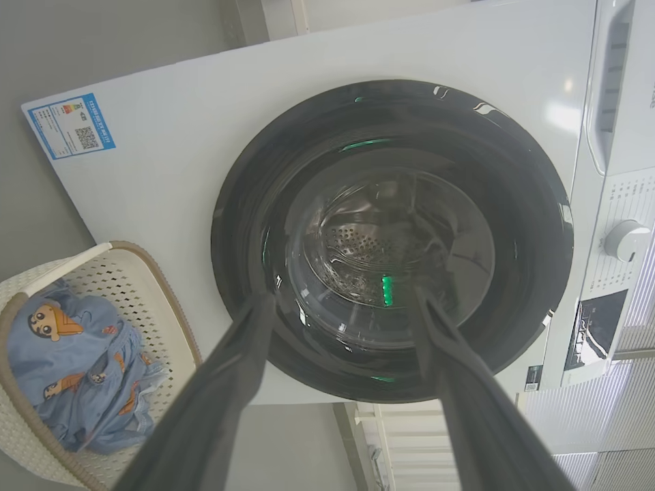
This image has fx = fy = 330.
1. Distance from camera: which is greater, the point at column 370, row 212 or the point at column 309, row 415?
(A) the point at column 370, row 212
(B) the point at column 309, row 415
(B)
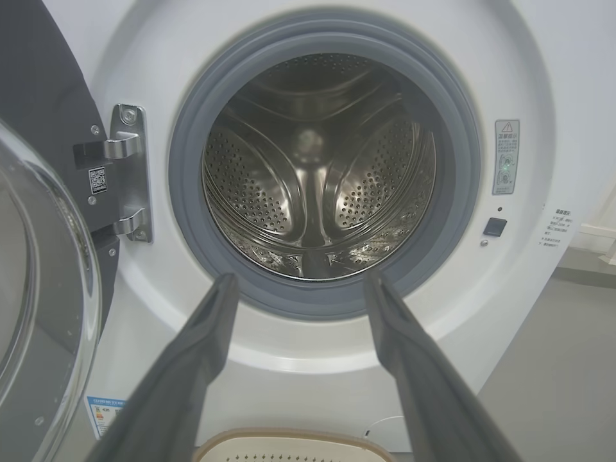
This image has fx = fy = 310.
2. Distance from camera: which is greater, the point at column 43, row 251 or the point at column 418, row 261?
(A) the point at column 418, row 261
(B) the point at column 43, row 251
(A)
